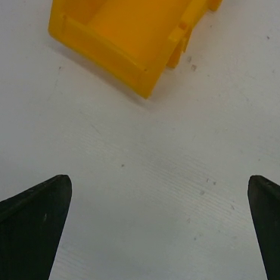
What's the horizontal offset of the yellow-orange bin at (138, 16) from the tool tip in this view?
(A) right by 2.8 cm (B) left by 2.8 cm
B
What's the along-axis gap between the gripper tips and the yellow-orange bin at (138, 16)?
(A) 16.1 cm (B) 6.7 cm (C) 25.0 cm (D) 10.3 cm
C
